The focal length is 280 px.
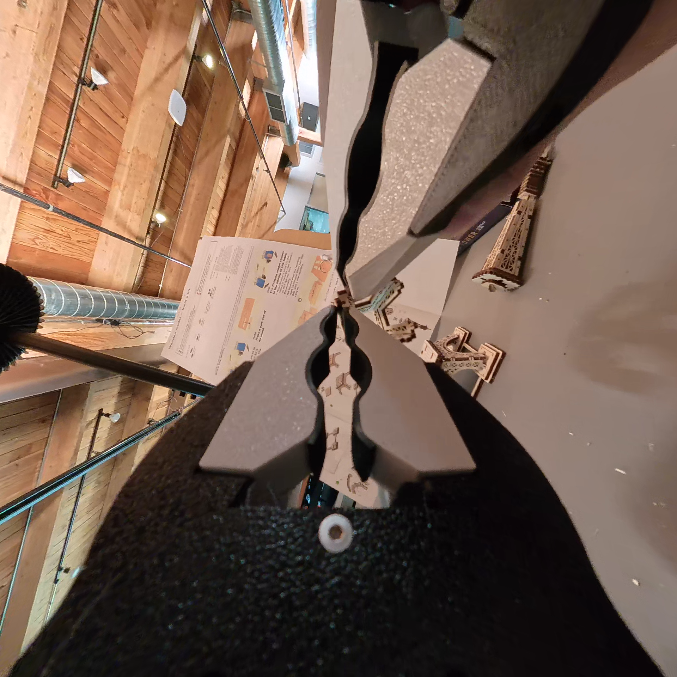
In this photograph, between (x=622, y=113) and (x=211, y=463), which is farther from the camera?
(x=622, y=113)

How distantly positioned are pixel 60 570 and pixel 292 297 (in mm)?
5925

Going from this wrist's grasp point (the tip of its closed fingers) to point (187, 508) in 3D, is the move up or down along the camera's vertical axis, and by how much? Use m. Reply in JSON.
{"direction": "down", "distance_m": 0.049}

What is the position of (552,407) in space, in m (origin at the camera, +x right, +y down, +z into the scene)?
(0.114, 0.037, 0.151)

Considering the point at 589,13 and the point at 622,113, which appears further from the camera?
the point at 622,113

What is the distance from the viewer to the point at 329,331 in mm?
120

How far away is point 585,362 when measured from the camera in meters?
0.140

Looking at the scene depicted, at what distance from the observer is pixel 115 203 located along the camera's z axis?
2986 millimetres

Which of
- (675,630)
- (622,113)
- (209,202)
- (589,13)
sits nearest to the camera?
(589,13)

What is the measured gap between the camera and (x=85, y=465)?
313.9cm

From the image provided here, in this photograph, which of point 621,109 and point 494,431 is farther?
point 621,109

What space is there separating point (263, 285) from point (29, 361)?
7.800 feet

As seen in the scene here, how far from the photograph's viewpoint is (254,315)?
0.516 meters

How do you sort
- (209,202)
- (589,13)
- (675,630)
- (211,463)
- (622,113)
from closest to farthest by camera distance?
(589,13), (211,463), (675,630), (622,113), (209,202)

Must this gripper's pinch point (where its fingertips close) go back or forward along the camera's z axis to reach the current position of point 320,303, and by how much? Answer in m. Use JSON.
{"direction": "forward", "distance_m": 0.308}

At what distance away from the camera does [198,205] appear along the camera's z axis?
13.908ft

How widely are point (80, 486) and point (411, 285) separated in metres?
5.271

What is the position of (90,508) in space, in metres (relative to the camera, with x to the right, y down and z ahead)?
(-3.618, 2.483, 4.137)

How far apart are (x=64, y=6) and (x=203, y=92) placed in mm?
2506

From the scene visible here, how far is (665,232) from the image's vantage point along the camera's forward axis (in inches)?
4.73

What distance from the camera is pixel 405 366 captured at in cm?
9.5

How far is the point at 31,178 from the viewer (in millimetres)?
2243

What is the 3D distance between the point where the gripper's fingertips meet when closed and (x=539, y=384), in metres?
0.124

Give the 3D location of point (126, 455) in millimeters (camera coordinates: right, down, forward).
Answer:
(-3283, 1806, 4389)

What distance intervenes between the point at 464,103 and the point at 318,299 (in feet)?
1.332

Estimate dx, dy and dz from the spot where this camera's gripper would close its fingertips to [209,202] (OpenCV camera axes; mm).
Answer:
(-1932, -2018, 4106)
